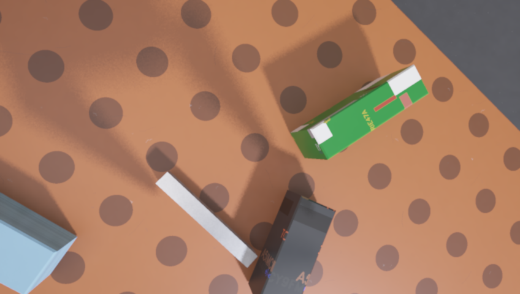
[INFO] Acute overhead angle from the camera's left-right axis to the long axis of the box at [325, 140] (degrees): 31°
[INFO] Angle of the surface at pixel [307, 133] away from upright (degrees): 0°
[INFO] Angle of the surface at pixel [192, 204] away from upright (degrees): 90°
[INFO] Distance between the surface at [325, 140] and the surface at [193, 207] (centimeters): 8 cm
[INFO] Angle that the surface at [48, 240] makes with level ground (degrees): 90°
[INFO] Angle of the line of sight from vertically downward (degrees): 12°
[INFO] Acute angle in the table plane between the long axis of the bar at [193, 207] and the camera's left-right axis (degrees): 44°
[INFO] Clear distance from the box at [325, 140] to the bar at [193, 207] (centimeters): 6 cm
